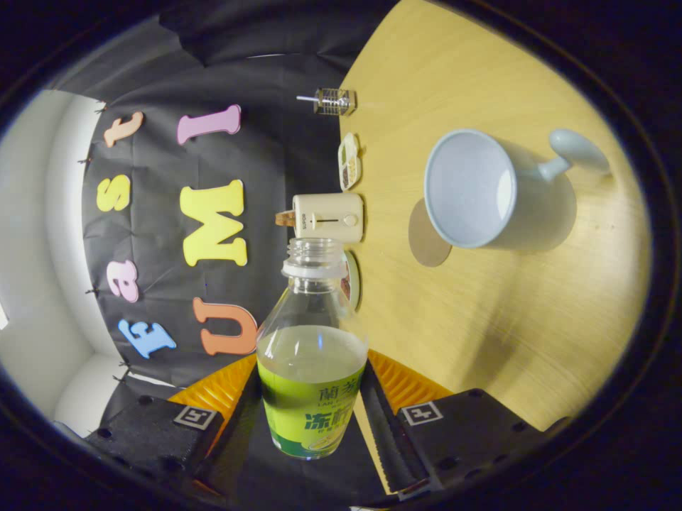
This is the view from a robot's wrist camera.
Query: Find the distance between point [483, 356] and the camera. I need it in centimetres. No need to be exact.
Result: 17 cm
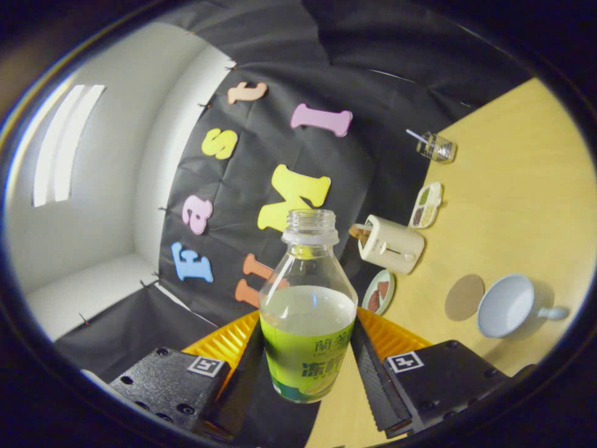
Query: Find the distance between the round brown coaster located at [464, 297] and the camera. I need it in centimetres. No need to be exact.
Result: 24 cm
